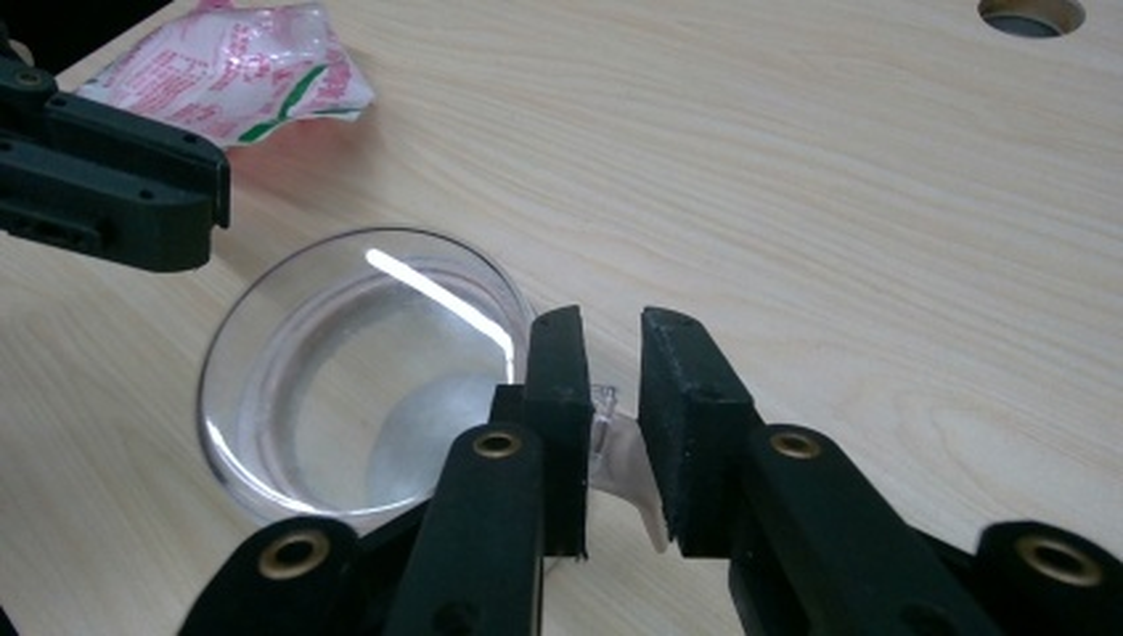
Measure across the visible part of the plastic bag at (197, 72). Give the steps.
Real span ≈ 15.3 cm
Edge pixels: (101, 72), (358, 72)
Span in the image = 358 − 101 = 257 px
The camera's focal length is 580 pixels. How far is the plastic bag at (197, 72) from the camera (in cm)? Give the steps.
Distance from the camera = focal length × real span ÷ span in the image = 580 × 15.3 ÷ 257 = 34.5 cm
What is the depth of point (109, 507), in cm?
23.3
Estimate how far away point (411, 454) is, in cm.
22.5
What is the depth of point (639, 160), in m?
0.294
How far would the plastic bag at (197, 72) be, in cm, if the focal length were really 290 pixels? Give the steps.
Distance from the camera = focal length × real span ÷ span in the image = 290 × 15.3 ÷ 257 = 17.3 cm
